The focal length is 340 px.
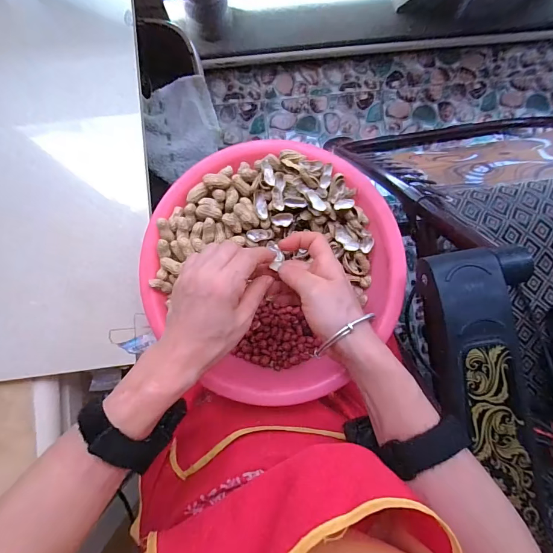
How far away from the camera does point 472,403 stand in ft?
0.900

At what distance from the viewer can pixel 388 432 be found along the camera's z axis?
267 mm

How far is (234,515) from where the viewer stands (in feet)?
0.741

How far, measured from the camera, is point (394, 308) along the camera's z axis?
0.342 m

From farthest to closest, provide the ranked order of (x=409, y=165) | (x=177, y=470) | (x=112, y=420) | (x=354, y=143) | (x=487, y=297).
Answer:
(x=354, y=143), (x=409, y=165), (x=177, y=470), (x=487, y=297), (x=112, y=420)

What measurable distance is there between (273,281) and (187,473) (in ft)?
0.696

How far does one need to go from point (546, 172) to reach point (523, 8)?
0.652m

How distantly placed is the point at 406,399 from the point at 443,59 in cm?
96.3

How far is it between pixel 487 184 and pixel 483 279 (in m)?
0.269

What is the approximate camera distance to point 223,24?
2.754 ft

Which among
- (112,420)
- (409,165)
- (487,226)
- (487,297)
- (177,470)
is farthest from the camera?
(409,165)

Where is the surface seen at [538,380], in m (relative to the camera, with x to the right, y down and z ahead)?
(0.343, 0.136, 0.451)

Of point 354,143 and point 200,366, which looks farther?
point 354,143

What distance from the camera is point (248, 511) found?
0.221 m

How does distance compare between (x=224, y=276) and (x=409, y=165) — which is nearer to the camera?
(x=224, y=276)

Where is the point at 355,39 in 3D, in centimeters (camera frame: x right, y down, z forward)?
(19.9, -59.9, 87.1)

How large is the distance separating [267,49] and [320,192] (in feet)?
2.360

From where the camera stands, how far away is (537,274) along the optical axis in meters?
0.453

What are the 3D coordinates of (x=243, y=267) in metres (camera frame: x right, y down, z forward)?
(-0.026, -0.007, 0.276)

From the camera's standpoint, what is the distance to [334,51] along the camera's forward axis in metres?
0.882

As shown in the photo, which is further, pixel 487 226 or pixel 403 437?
pixel 487 226

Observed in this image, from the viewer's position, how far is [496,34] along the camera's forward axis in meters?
0.869

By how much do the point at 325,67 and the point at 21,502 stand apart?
3.262 ft
